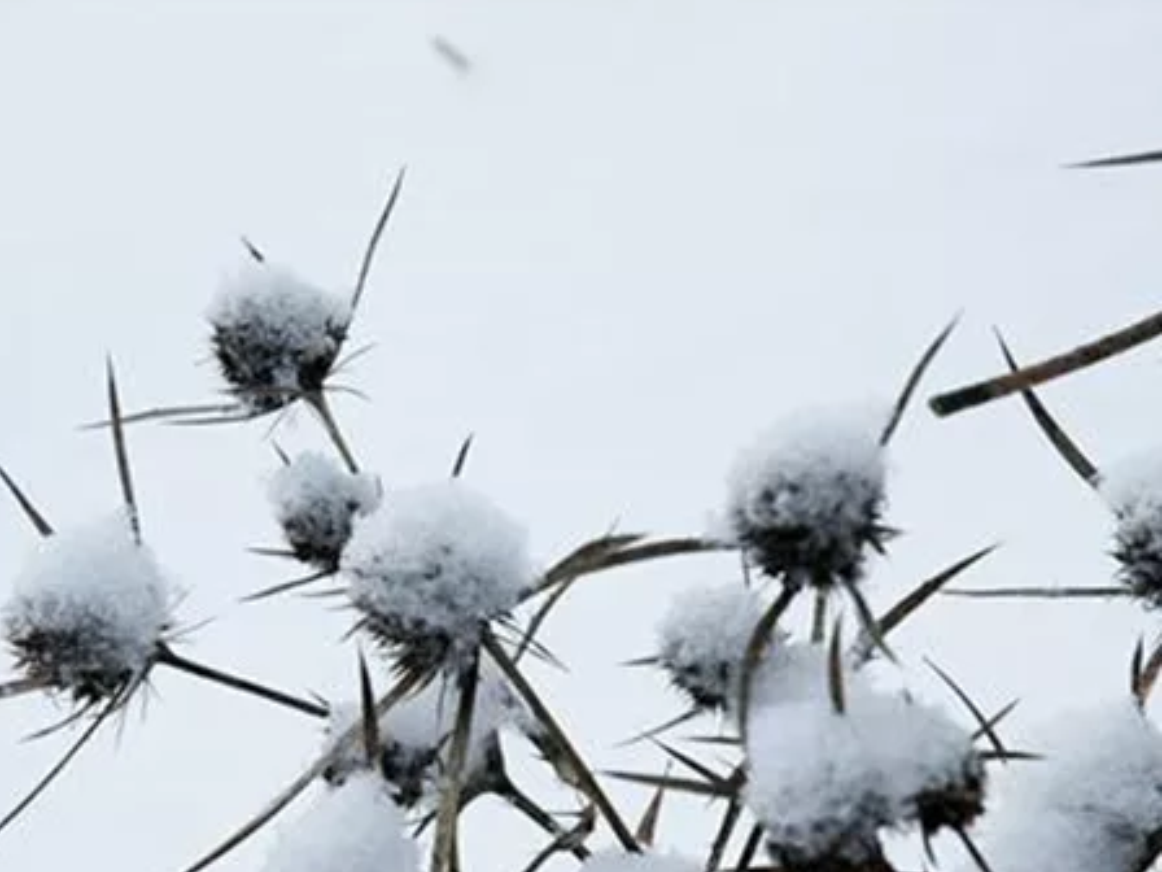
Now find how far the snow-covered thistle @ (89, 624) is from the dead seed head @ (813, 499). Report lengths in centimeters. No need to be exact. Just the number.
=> 14
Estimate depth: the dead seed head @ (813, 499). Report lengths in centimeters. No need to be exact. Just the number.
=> 44
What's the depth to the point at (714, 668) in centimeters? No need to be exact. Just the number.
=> 50
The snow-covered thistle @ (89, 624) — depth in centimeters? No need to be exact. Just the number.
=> 51
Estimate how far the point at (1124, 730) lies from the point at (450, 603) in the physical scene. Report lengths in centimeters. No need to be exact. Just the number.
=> 12
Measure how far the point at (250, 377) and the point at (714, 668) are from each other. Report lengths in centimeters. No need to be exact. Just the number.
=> 11
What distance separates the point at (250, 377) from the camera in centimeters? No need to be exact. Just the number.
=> 56
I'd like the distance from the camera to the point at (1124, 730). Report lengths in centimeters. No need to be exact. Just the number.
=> 53
